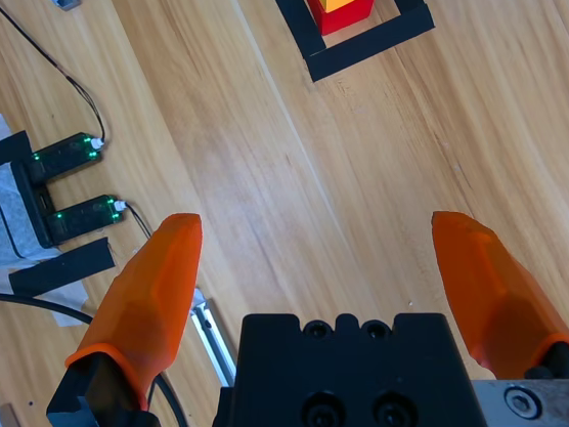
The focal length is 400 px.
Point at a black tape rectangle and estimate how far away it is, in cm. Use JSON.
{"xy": [89, 259], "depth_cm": 32.0}
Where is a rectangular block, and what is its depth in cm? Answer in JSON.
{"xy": [357, 10], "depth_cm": 28.7}
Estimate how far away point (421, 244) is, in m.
0.31
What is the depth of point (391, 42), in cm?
30.7
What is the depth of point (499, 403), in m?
0.07
